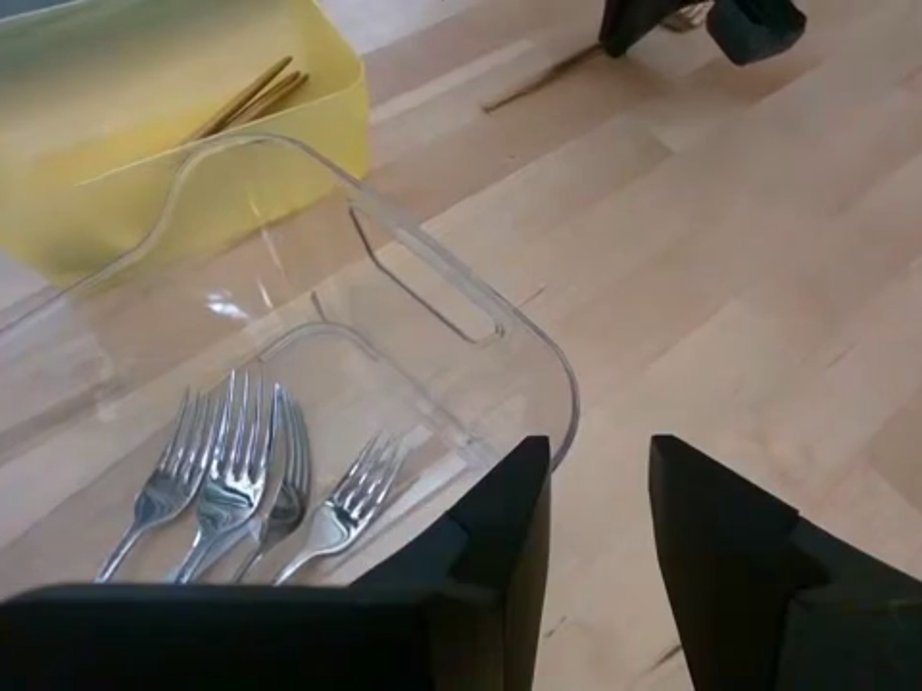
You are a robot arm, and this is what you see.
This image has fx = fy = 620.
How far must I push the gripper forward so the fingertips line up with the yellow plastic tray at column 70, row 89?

around 10.7 inches

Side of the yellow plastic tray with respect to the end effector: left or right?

left

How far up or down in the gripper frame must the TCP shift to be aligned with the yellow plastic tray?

up by 3.0 inches

